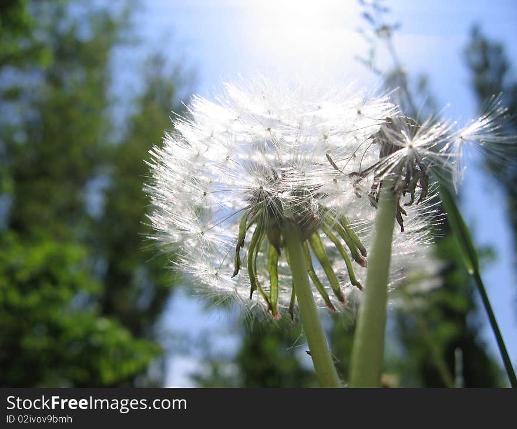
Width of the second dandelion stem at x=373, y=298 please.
0.4 centimeters
